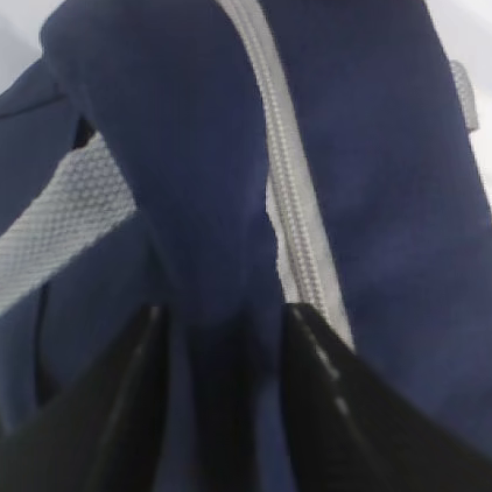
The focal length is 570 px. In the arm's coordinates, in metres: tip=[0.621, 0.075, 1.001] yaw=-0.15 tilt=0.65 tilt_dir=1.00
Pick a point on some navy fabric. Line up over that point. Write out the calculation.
Navy fabric: at (223, 324)
Where the gripper would land: (228, 363)
Gap right in the image ≈ -0.004 m
Gap up in the image ≈ 0.007 m
Image right, in the arm's axes = (cos(yaw), sin(yaw)) = (cos(-0.15), sin(-0.15)) = (0.989, -0.149)
Image up, in the arm's axes = (-sin(yaw), cos(yaw)) = (0.149, 0.989)
Move = gap right × image right + gap up × image up = -0.004 × (0.989, -0.149) + 0.007 × (0.149, 0.989) = (-0.003, 0.008) m
Goal = tip + move = (0.621, 0.075) + (-0.003, 0.008) = (0.618, 0.083) m
Length of the move = √((-0.003)² + 0.008²) = 0.009 m
Lined up already (within 0.02 m)? 0.009 < 0.02, so yes
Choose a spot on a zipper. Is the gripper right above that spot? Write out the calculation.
Zipper: at (290, 190)
Where the gripper would land: (228, 363)
Gap right in the image ≈ 0.013 m
Gap up in the image ≈ 0.036 m
Image right, in the arm's axes = (cos(yaw), sin(yaw)) = (cos(-0.15), sin(-0.15)) = (0.989, -0.149)
Image up, in the arm's axes = (-sin(yaw), cos(yaw)) = (0.149, 0.989)
Move = gap right × image right + gap up × image up = 0.013 × (0.989, -0.149) + 0.036 × (0.149, 0.989) = (0.018, 0.034) m
Goal = tip + move = (0.621, 0.075) + (0.018, 0.034) = (0.639, 0.109) m
Length of the move = √(0.018² + 0.034²) = 0.038 m
Lined up (within 0.02 m)? 0.038 ≥ 0.02, so no
